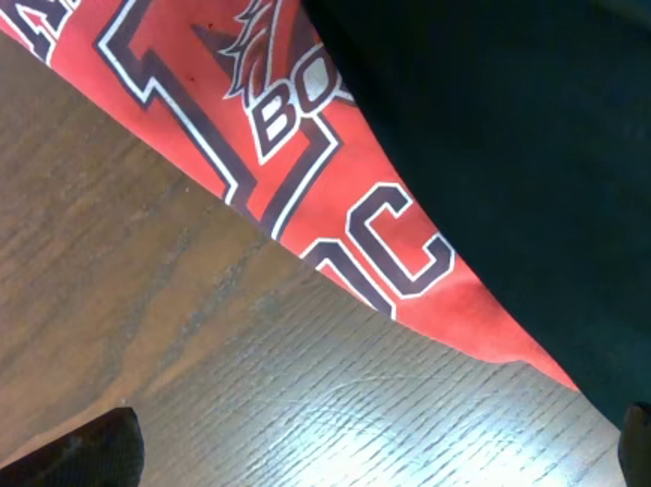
fingertip advance needed to reach the black cloth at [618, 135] (mm): 132
Up/down to aim the gripper at the black cloth (camera frame): up
the black cloth horizontal offset from tool tip (mm; positive means left): -99
